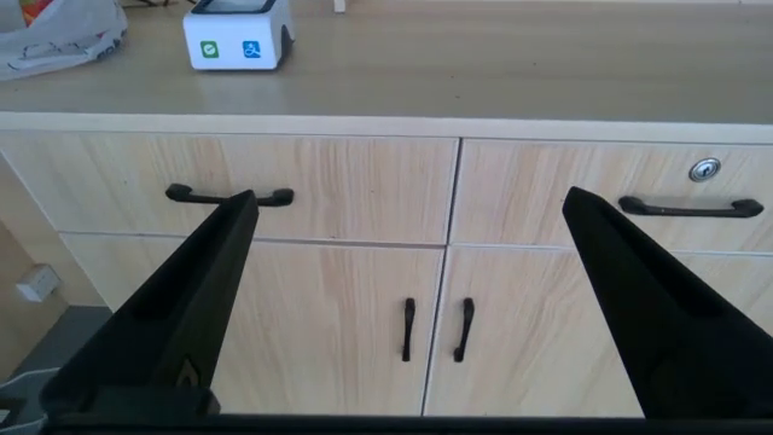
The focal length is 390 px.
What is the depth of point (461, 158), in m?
0.361
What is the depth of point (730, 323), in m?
0.075
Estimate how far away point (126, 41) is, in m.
0.515
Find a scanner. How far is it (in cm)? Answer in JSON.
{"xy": [236, 35], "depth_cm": 40.0}
